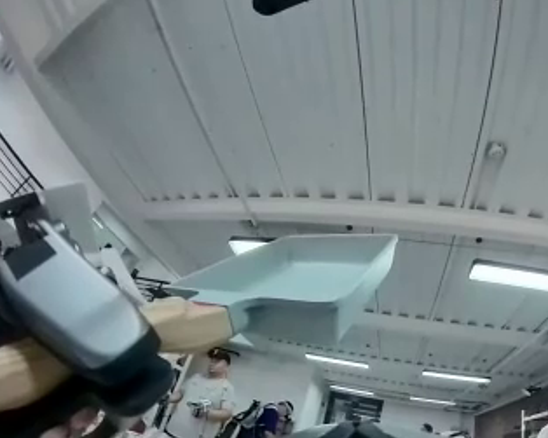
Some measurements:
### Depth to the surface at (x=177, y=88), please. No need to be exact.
205 cm.

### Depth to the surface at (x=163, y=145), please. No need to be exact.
254 cm.

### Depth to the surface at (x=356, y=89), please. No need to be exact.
156 cm.

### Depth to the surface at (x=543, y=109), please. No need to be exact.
102 cm.

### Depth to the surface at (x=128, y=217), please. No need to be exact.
325 cm.

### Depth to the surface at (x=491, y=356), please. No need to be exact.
278 cm.

